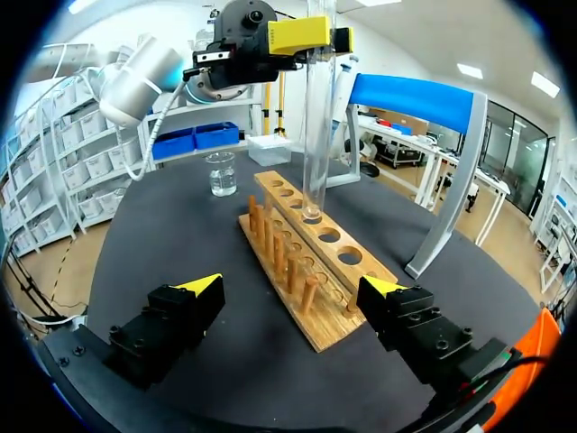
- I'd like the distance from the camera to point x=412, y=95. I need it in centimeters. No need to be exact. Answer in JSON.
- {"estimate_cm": 20}
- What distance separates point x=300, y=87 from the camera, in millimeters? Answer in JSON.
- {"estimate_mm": 2174}
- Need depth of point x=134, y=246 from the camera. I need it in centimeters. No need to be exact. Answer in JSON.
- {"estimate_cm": 25}
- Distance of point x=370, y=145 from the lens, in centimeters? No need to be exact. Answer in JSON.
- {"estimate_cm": 284}
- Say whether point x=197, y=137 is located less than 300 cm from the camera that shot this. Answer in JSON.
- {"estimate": true}
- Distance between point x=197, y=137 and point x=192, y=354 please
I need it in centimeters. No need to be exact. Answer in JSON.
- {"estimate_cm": 169}
